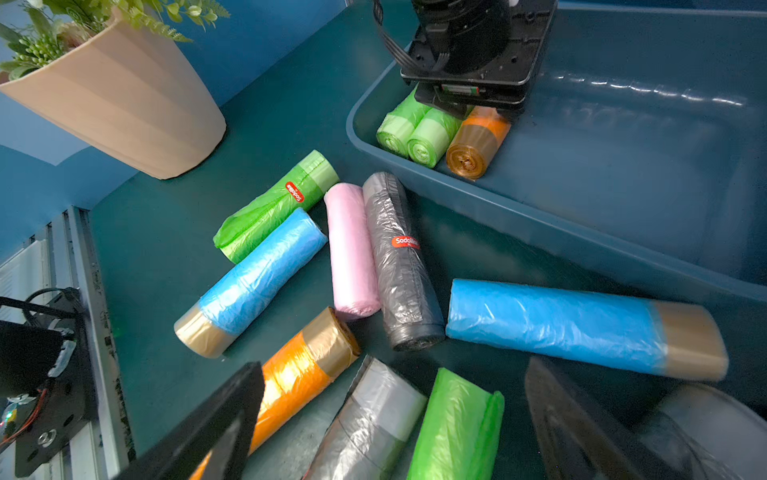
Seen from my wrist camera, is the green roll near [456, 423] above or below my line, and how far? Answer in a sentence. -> Viewed through the wrist-mounted camera, the green roll near [456, 423] is displaced vertically from the gripper's boresight by 84 millimeters down.
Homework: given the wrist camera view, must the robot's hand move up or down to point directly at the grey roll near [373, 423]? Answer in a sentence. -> Aiming the end effector at the grey roll near [373, 423] requires, in the camera image, a move down.
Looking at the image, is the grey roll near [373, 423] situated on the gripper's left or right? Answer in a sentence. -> The grey roll near [373, 423] is positioned to the gripper's left.
